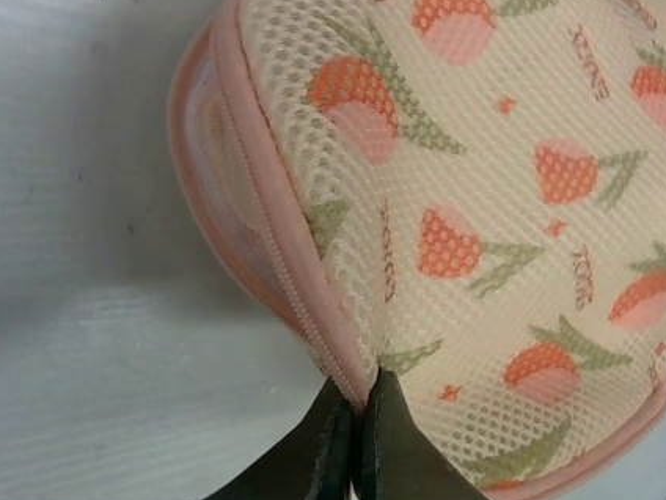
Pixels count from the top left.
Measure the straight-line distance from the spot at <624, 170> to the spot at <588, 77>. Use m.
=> 0.030 m
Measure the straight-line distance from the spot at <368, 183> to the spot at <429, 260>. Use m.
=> 0.027 m
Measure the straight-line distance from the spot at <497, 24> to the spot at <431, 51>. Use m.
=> 0.025 m
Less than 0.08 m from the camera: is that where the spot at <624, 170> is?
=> no
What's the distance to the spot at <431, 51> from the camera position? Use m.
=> 0.149 m
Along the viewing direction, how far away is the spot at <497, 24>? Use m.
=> 0.159 m
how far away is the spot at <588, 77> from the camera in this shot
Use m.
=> 0.173 m
